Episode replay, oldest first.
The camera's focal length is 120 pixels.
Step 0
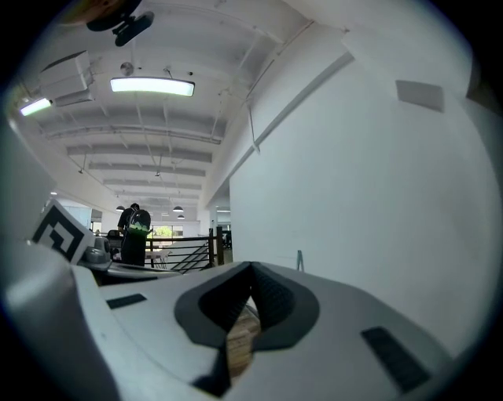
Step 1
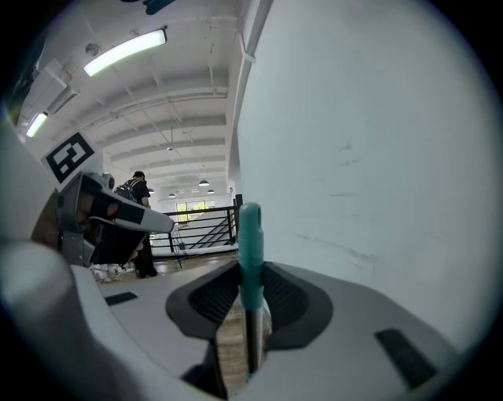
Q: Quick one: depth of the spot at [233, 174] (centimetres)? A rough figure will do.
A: Roughly 388 centimeters.
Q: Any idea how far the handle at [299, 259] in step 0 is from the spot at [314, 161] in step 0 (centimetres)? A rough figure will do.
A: Around 69 centimeters, point to point.
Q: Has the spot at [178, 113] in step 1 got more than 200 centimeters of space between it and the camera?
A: yes
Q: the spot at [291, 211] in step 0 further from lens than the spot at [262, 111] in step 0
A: no
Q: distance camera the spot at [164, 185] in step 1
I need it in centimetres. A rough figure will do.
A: It's 599 centimeters away.
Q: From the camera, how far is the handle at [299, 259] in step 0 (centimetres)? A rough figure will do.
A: Estimated at 77 centimeters.
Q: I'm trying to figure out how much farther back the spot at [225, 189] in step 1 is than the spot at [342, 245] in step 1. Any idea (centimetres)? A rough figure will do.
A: About 651 centimeters.
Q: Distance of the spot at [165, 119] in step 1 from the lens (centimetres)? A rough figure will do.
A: That's 253 centimeters.
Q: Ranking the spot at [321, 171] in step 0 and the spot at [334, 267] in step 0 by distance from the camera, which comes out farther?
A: The spot at [321, 171] in step 0 is further.
